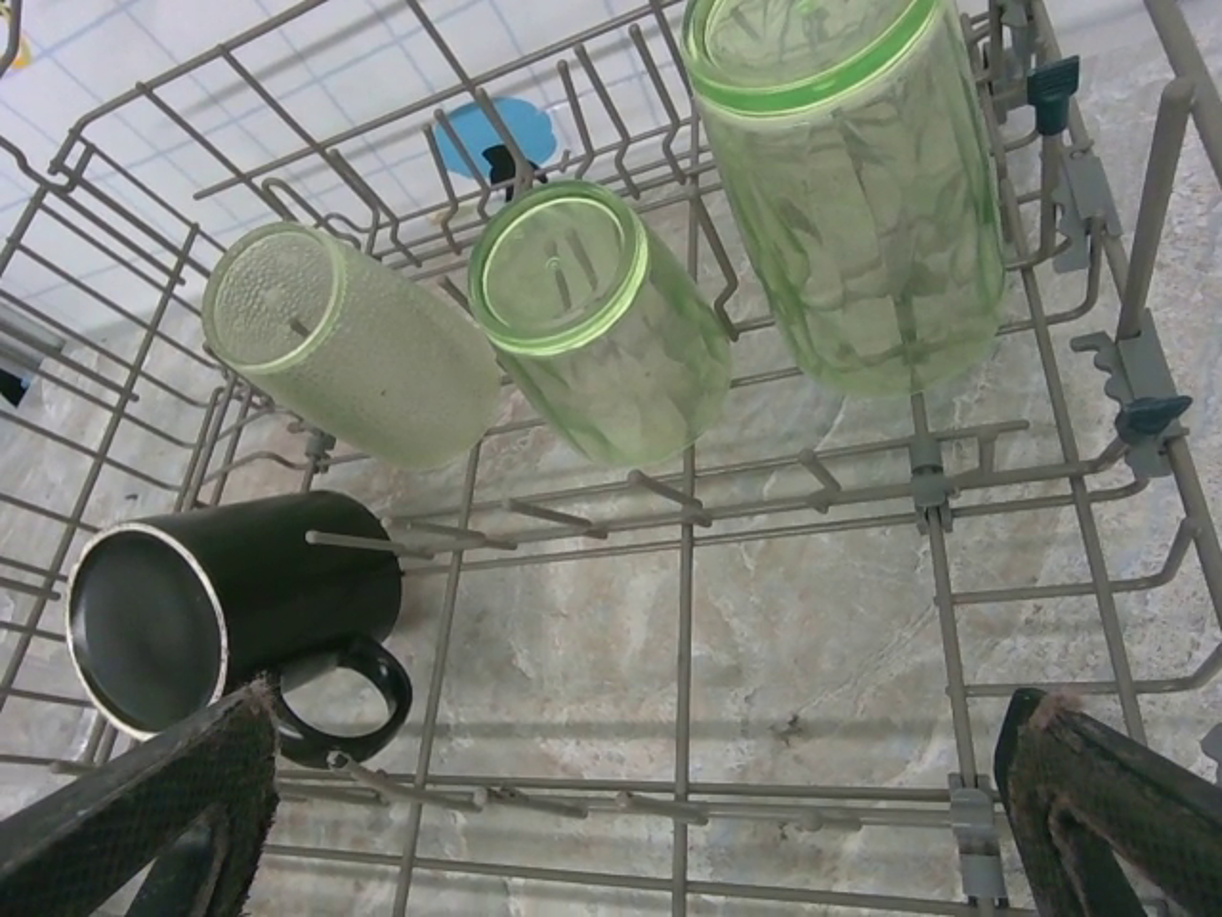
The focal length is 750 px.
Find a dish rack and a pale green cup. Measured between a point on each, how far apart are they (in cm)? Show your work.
Dish rack: at (686, 631), depth ≈ 30.0 cm
Pale green cup: at (354, 344), depth ≈ 26.6 cm
Difference across the image ≈ 16.4 cm
Depth difference = 30.0 − 26.6 = 3.4 cm
Distance = √(difference across the image² + depth difference²) = √(16.4² + 3.4²) = 16.7 cm
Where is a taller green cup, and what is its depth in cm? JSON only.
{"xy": [850, 193], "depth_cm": 18.1}
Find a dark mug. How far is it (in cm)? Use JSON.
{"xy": [210, 602], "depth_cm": 25.4}
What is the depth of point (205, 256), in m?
0.619
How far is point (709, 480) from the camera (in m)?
0.333
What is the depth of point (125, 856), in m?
0.068
